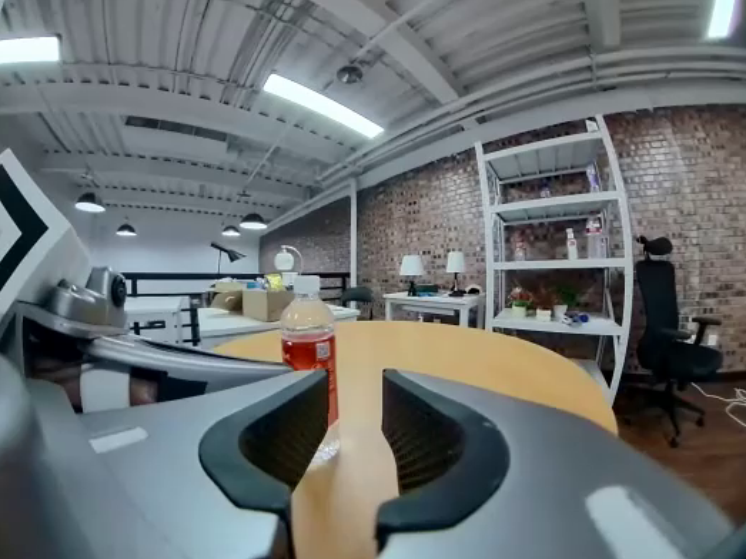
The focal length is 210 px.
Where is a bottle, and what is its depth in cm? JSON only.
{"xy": [308, 322], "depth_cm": 21.0}
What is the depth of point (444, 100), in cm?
169.0
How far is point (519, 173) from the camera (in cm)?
159.9
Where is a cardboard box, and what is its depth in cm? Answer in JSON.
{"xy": [263, 305], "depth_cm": 89.2}
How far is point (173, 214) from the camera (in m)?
4.315
